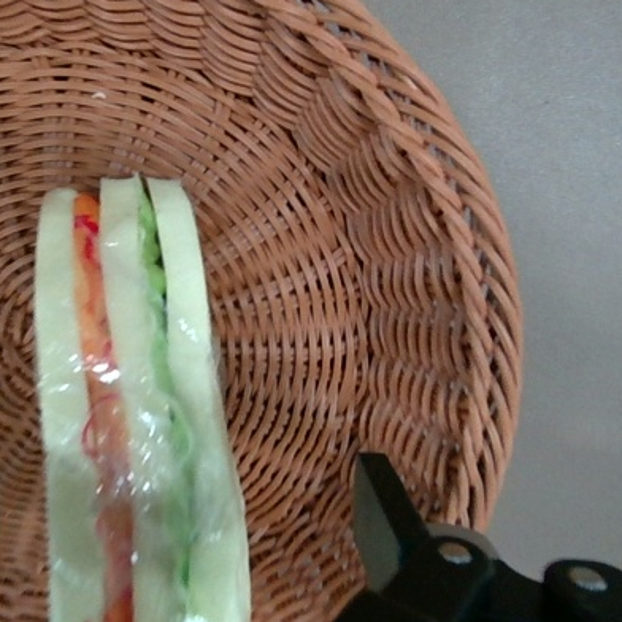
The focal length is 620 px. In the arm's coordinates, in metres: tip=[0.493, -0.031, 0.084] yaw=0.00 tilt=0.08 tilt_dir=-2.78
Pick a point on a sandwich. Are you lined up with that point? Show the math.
Sandwich: pixel (134, 418)
Where the gripper would land: (185, 439)
Error right in the image ≈ -0.014 m
Error up in the image ≈ 0.007 m
Image right, in the arm's axes = (cos(yaw), sin(yaw)) = (cos(0.00), sin(0.00)) = (1.000, 0.000)
Image up, in the arm's axes = (-sin(yaw), cos(yaw)) = (0.000, 1.000)
Move = error right × image right + error up × image up = -0.014 × (1.000, 0.000) + 0.007 × (0.000, 1.000) = (-0.014, 0.007) m
Goal = tip + move = (0.493, -0.031) + (-0.014, 0.007) = (0.479, -0.024) m
Length of the move = √((-0.014)² + 0.007²) = 0.016 m
Lined up (within 0.02 m)? 0.016 < 0.02, so yes
